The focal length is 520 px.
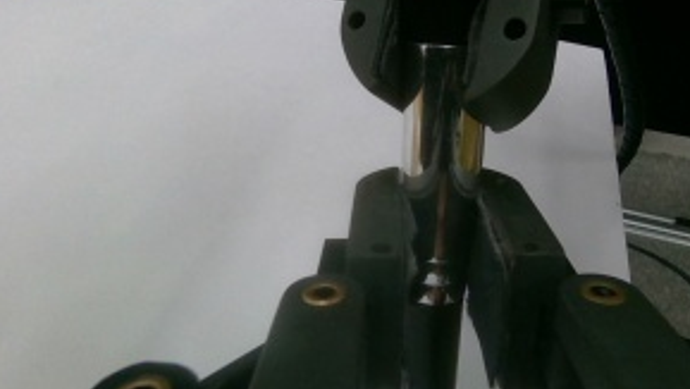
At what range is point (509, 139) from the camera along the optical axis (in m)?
0.326

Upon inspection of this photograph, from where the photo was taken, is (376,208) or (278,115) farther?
(278,115)

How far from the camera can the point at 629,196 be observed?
1.331 meters

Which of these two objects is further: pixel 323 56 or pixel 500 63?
pixel 323 56

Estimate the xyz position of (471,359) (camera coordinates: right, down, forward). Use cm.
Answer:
(5.3, 6.8, 21.3)

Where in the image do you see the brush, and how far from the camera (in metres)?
(435, 149), 0.084 metres

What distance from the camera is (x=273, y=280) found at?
238mm

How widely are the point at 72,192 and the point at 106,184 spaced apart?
0.051 ft

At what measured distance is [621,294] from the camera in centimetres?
6.9

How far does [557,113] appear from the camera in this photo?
35.4 cm

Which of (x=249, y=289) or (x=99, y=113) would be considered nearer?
(x=249, y=289)

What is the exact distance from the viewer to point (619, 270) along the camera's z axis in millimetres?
250

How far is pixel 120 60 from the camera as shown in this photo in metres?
0.371

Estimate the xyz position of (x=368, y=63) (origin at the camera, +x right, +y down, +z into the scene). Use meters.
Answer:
(0.003, -0.018, 0.069)

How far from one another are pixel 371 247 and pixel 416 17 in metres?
0.034

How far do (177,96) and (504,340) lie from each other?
1.010ft

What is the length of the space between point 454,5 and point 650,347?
2.00 inches

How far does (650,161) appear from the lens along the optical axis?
1.458m
